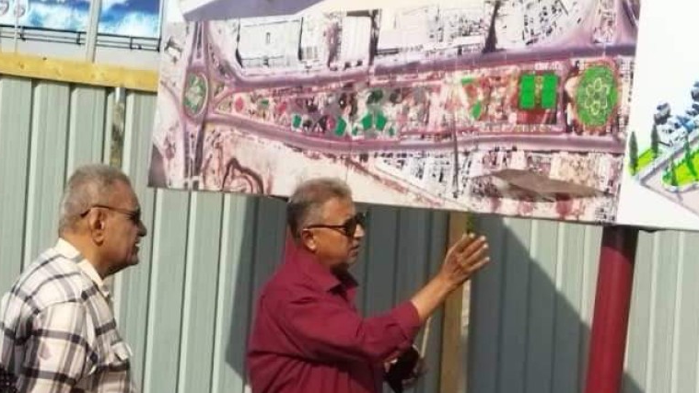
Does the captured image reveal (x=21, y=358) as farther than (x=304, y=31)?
No

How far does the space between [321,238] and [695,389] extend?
17.5 ft

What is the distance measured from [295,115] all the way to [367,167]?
0.56 metres

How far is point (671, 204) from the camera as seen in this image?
4.30 m

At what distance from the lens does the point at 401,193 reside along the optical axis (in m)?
5.25

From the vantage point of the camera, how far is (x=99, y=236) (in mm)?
4441

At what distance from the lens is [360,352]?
464cm

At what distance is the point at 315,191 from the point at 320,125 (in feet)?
2.88

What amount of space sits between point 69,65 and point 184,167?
1.43 metres

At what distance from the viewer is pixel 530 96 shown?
4710 millimetres

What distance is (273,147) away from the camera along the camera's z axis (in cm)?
600

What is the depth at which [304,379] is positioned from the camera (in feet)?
15.8

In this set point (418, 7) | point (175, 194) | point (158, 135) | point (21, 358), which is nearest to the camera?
point (21, 358)

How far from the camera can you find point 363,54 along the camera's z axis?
5.54m

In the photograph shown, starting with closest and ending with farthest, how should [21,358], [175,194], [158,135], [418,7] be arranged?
[21,358], [418,7], [158,135], [175,194]

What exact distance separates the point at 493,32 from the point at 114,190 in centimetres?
132

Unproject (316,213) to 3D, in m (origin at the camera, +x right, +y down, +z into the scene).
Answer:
(-0.11, 0.05, 4.90)

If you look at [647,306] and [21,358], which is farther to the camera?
[647,306]

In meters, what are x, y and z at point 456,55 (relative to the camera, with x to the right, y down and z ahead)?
(0.35, -0.46, 5.04)

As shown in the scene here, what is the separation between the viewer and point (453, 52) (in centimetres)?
506

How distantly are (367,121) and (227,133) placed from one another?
1.01 meters

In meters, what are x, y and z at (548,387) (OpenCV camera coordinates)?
(1.19, 1.15, 9.17)

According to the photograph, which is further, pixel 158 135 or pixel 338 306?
pixel 158 135
